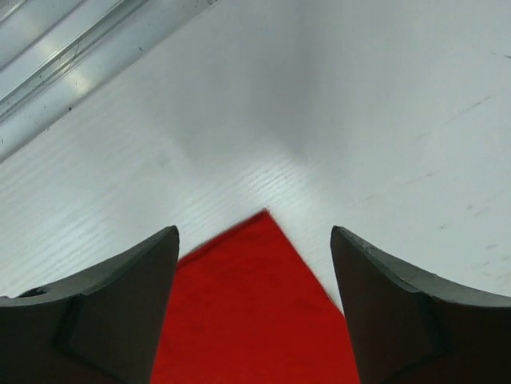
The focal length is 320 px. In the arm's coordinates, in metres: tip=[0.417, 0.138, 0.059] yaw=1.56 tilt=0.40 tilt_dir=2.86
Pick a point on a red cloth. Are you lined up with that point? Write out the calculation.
Red cloth: at (252, 319)
Going straight down, the gripper lands at: (245, 185)
Gap right in the image ≈ 0.002 m
Gap up in the image ≈ -0.114 m
Image right, in the arm's axes = (cos(yaw), sin(yaw)) = (cos(1.56), sin(1.56)) = (0.011, 1.000)
Image up, in the arm's axes = (-sin(yaw), cos(yaw)) = (-1.000, 0.011)
Move = gap right · image right + gap up · image up = 0.002 · (0.011, 1.000) + (-0.114) · (-1.000, 0.011) = (0.114, 0.001) m
New position = tip + move = (0.417, 0.138) + (0.114, 0.001) = (0.531, 0.139) m
Length of the move = √(0.114² + 0.001²) = 0.114 m
Lined up (within 0.02 m)? 0.114 ≥ 0.02, so no
